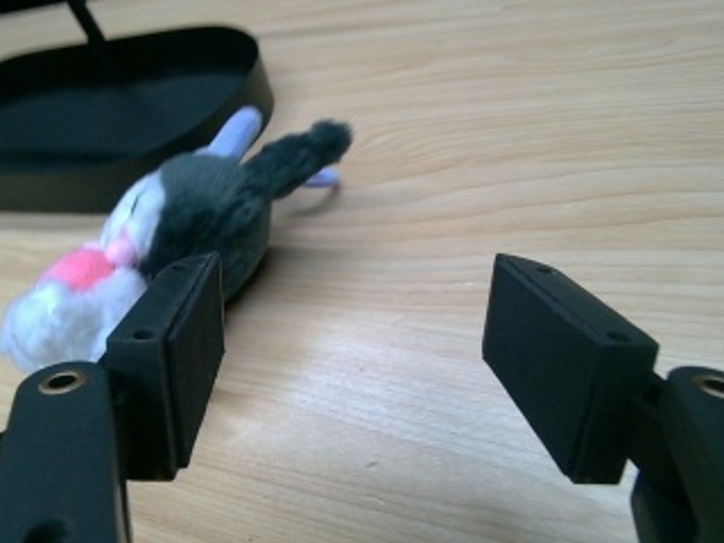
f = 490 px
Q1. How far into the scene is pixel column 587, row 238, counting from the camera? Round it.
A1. 7 inches.

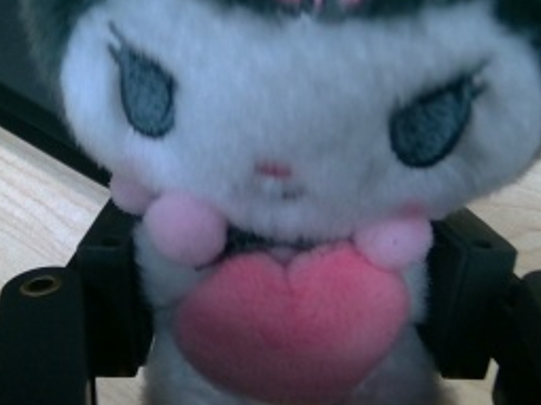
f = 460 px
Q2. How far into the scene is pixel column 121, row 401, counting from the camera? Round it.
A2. 8 inches.

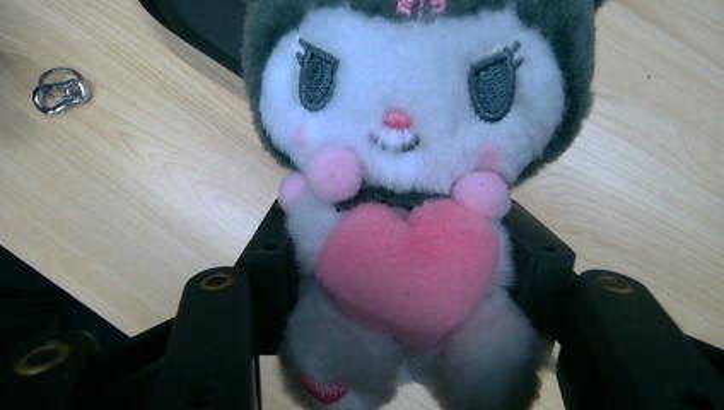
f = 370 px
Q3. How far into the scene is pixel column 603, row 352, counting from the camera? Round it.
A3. 2 inches.

